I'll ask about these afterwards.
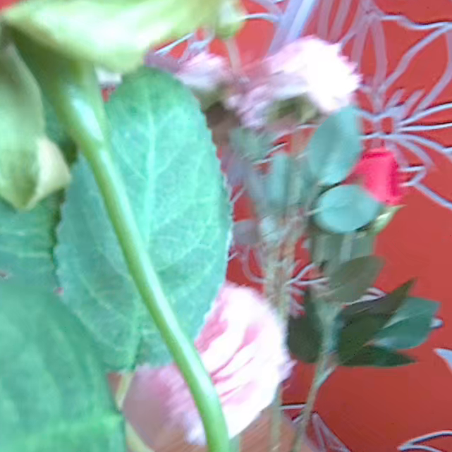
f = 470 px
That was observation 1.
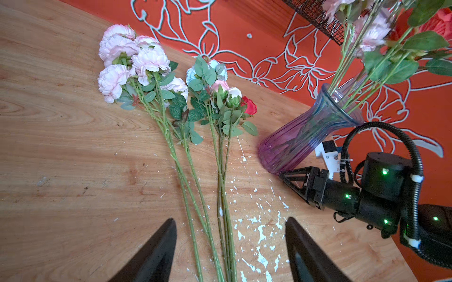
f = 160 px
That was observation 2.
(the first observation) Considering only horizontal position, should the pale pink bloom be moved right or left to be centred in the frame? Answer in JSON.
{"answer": "left"}
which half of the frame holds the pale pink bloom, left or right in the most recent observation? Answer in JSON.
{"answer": "left"}
